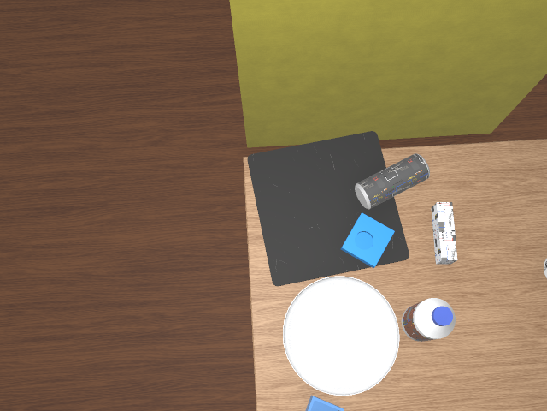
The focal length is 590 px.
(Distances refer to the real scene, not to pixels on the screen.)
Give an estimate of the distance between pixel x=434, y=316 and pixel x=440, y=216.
about 22.4 centimetres
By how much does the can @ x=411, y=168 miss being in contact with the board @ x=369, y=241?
about 1.1 centimetres
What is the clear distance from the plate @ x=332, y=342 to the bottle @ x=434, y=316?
about 1.2 centimetres
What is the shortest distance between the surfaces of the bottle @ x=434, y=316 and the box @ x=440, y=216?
about 7.9 centimetres
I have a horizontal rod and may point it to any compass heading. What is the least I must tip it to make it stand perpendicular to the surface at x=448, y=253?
about 90°
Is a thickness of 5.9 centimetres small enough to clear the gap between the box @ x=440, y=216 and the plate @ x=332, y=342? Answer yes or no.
yes
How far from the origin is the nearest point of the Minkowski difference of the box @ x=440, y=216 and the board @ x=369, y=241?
about 7.5 centimetres
